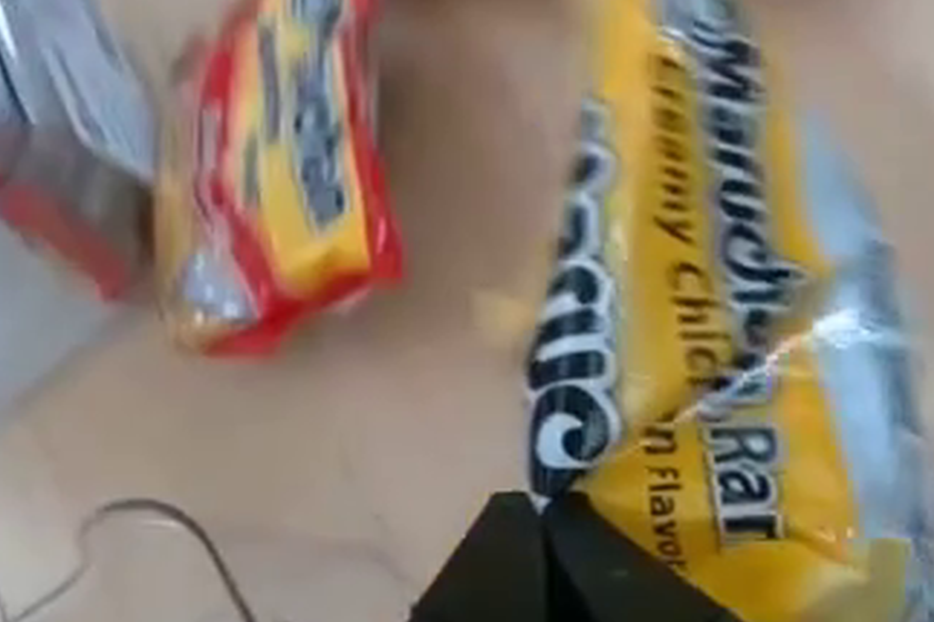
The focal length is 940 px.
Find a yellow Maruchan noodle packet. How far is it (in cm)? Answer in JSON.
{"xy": [727, 426], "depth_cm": 10.7}
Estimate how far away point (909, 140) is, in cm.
26.7
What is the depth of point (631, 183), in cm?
11.5
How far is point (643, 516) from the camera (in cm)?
10.3
